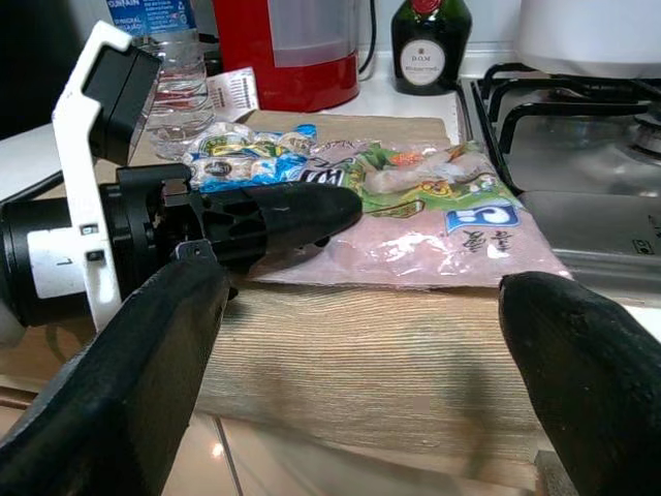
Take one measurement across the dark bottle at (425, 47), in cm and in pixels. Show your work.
Real size ~ 9.0 cm
Endpoints: (392, 47), (465, 47)
Apparent size = 465 - 392 = 73 px
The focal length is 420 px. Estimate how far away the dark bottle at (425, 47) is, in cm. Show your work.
Distance = focal length * real size / apparent size = 420 * 9.0 / 73 = 51.8 cm
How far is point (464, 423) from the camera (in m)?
0.167
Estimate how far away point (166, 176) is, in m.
0.161
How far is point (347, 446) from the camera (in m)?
0.187
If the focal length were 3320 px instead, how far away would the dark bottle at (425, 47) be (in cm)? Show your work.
Distance = focal length * real size / apparent size = 3320 * 9.0 / 73 = 409.3 cm
